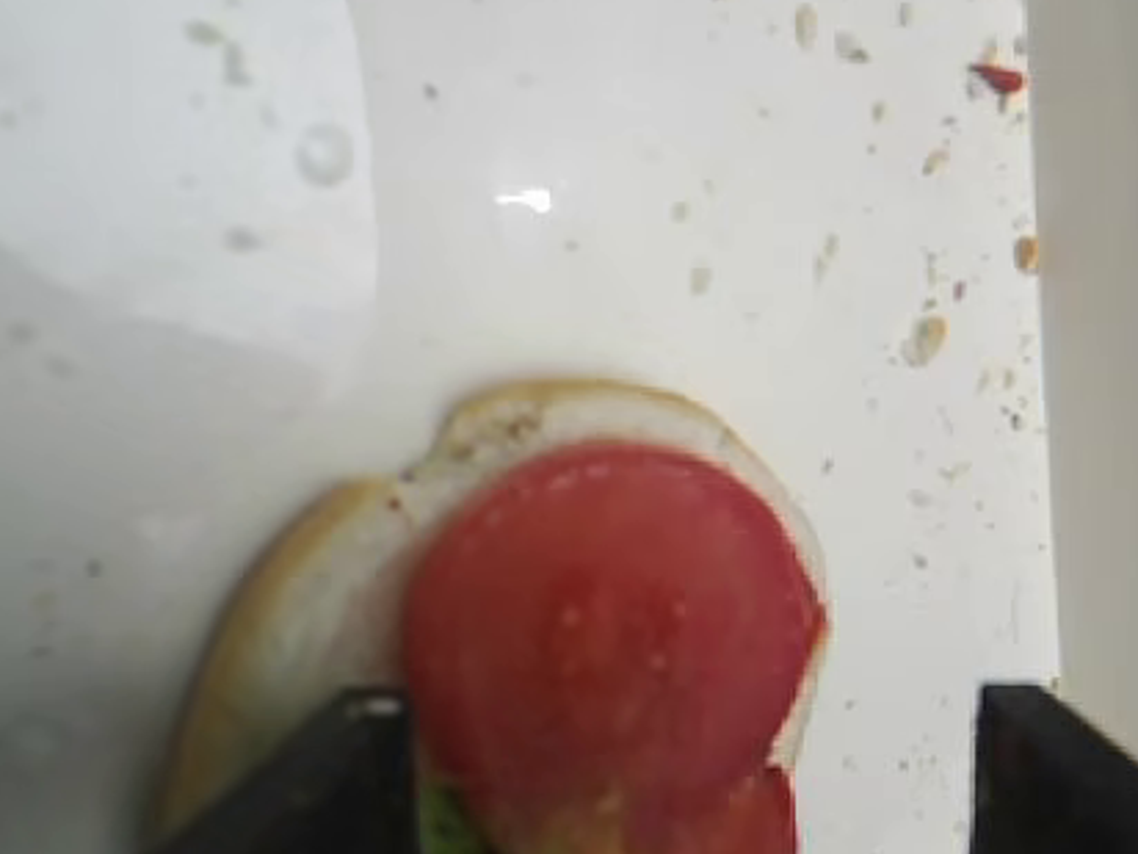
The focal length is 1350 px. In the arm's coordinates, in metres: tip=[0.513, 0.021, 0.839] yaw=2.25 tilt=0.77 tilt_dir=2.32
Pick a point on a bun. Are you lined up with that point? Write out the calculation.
Bun: at (299, 631)
Where the gripper would land if lowered straight down: (526, 689)
Offset right in the picture: about -0.017 m
Offset up in the picture: about 0.007 m
Picture right, in the arm's axes = (cos(yaw), sin(yaw)) = (cos(2.25), sin(2.25)) = (-0.628, 0.778)
Picture up, in the arm's axes = (-sin(yaw), cos(yaw)) = (-0.778, -0.628)
Move = offset right * picture right + offset up * picture up = -0.017 * (-0.628, 0.778) + 0.007 * (-0.778, -0.628) = (0.005, -0.018) m
Target = tip + move = (0.513, 0.021) + (0.005, -0.018) = (0.518, 0.003) m
Distance to move = sqrt(0.005^2 + (-0.018)^2) = 0.019 m
Lined up (within 0.02 m)? 0.019 < 0.02, so yes
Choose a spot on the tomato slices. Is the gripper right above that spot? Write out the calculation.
Tomato slices: at (617, 700)
Where the gripper would land if lowered straight down: (526, 689)
Offset right in the picture: about 0.010 m
Offset up in the picture: about -0.005 m
Picture right, in the arm's axes = (cos(yaw), sin(yaw)) = (cos(2.25), sin(2.25)) = (-0.628, 0.778)
Picture up, in the arm's axes = (-sin(yaw), cos(yaw)) = (-0.778, -0.628)
Move = offset right * picture right + offset up * picture up = 0.010 * (-0.628, 0.778) + (-0.005) * (-0.778, -0.628) = (-0.002, 0.011) m
Target = tip + move = (0.513, 0.021) + (-0.002, 0.011) = (0.511, 0.032) m
Distance to move = sqrt((-0.002)^2 + 0.011^2) = 0.011 m
Lined up (within 0.02 m)? 0.011 < 0.02, so yes
